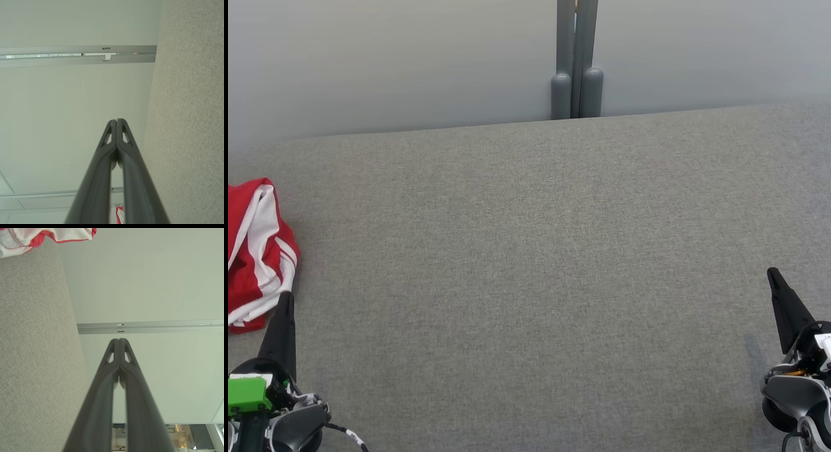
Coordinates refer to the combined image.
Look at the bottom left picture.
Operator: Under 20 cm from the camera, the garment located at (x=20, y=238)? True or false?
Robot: true
